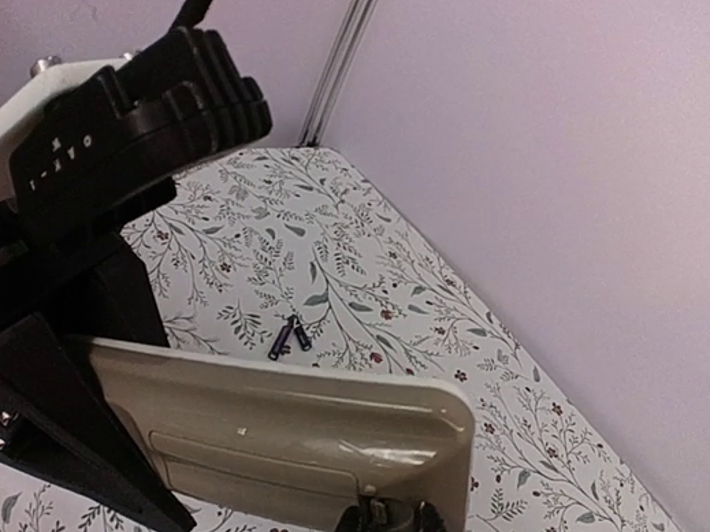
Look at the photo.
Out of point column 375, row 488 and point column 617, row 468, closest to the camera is point column 375, row 488.
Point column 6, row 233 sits 106 mm from the camera.
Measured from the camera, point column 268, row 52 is 726 mm away.
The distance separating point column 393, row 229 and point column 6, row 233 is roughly 644 mm.
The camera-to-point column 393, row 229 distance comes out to 728 mm.
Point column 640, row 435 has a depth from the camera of 503 mm.
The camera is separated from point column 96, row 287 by 125 mm.
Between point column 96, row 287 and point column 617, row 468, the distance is 611 mm.
